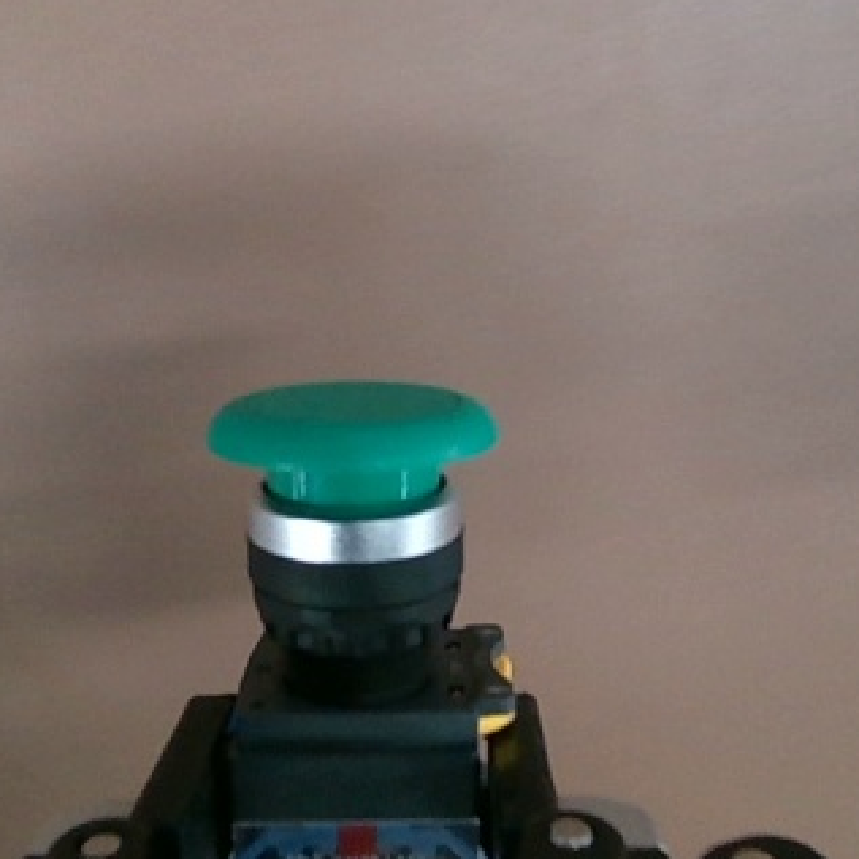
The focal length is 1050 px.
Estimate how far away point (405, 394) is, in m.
0.153
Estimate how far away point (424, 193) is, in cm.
29.7
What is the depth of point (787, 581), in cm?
32.5
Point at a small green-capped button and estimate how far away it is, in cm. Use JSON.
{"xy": [348, 451], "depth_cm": 13.4}
